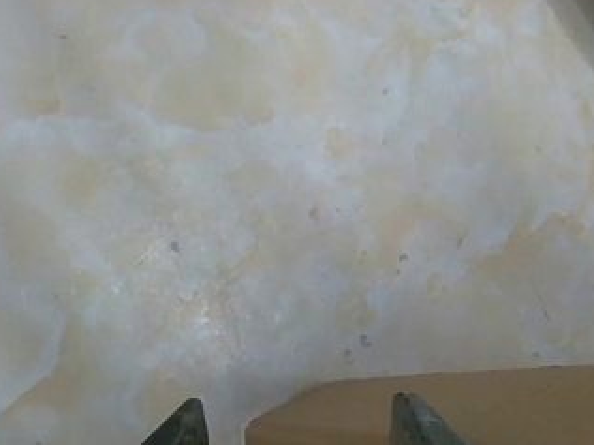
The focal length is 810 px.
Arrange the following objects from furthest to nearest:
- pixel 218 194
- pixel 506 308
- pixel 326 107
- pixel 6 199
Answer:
1. pixel 506 308
2. pixel 326 107
3. pixel 218 194
4. pixel 6 199

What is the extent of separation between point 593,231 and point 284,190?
12.0cm

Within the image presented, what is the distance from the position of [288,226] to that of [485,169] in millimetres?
75

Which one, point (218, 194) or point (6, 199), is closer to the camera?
point (6, 199)

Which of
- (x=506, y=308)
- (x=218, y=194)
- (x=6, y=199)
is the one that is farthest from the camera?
(x=506, y=308)

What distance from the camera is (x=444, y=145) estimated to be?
253 mm

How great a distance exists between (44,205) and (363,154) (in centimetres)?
9.2

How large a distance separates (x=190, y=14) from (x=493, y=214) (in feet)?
0.366

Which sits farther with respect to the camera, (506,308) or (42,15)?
(506,308)

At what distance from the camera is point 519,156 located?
26.8 cm

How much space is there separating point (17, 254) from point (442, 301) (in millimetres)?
124

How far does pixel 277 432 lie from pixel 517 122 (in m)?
0.139

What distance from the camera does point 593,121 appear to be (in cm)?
28.7

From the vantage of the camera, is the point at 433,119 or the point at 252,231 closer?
the point at 252,231

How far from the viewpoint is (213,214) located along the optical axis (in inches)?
8.34

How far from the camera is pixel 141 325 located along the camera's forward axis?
0.650 feet

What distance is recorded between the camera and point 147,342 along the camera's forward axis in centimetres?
19.8

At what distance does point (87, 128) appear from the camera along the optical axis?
20.0 cm

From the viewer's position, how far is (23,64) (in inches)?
7.66

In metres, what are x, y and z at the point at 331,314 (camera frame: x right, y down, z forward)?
(0.010, 0.026, 0.225)

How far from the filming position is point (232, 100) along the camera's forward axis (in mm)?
220

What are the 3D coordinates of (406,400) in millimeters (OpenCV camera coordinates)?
(19, 31, 139)

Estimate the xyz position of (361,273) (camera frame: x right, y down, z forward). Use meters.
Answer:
(0.019, 0.015, 0.232)
